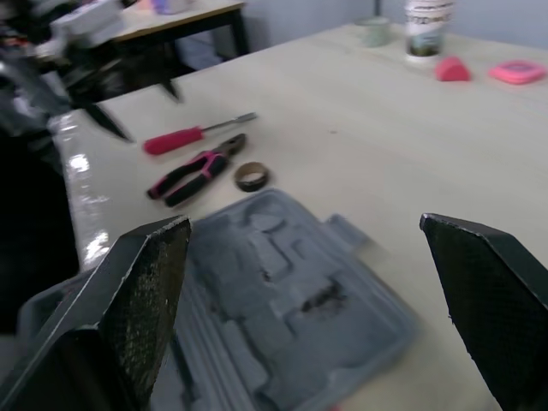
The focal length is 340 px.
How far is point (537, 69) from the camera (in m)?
0.467
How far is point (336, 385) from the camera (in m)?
0.199
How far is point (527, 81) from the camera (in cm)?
46.1
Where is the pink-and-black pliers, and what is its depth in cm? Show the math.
Location: (210, 163)
Edge pixels: (158, 198), (245, 143)
Apparent span = sqrt((245 - 158)**2 + (198 - 143)**2) = 103 px
Physical span ~ 13.4 cm
Distance from the camera = focal length * physical span / apparent span = 340 * 13.4 / 103 = 44.2 cm
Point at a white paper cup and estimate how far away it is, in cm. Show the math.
Location: (429, 17)
Edge pixels: (406, 31), (444, 31)
Apparent span = 444 - 406 = 38 px
Physical span ~ 5.9 cm
Distance from the camera = focal length * physical span / apparent span = 340 * 5.9 / 38 = 52.8 cm
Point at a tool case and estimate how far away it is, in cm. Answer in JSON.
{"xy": [286, 323], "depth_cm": 24.2}
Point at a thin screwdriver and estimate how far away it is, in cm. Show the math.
Location: (157, 145)
Edge pixels: (144, 150), (255, 113)
Apparent span = sqrt((255 - 144)**2 + (150 - 113)**2) = 117 px
Physical span ~ 17.0 cm
Distance from the camera = focal length * physical span / apparent span = 340 * 17.0 / 117 = 49.4 cm
